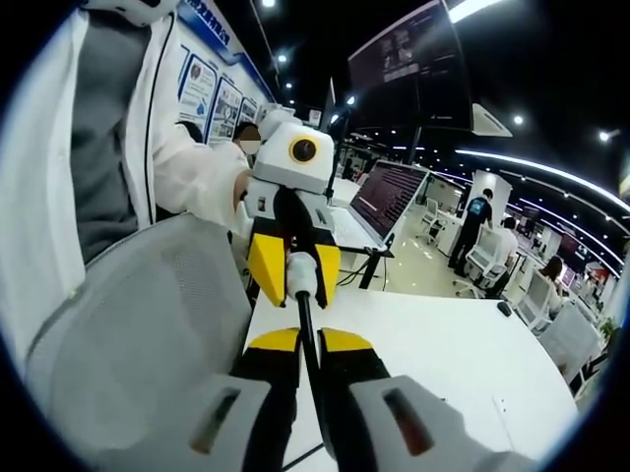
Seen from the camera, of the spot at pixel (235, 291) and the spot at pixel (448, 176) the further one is the spot at pixel (448, 176).
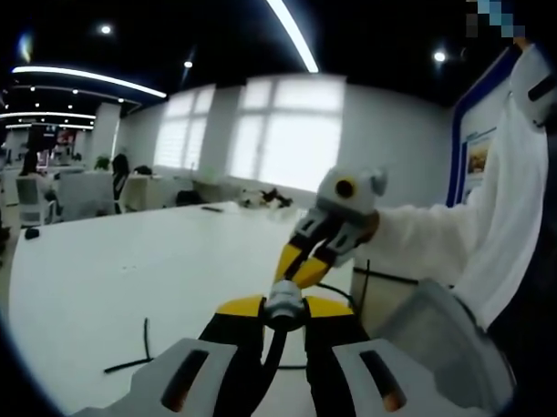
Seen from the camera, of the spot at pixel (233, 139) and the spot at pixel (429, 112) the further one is the spot at pixel (233, 139).
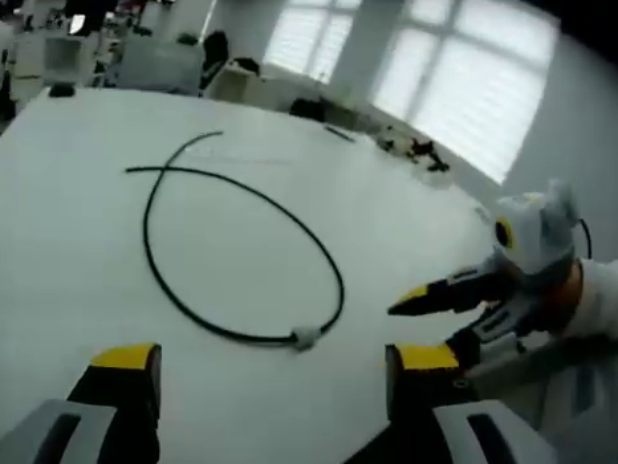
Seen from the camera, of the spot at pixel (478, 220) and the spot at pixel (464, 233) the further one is the spot at pixel (478, 220).
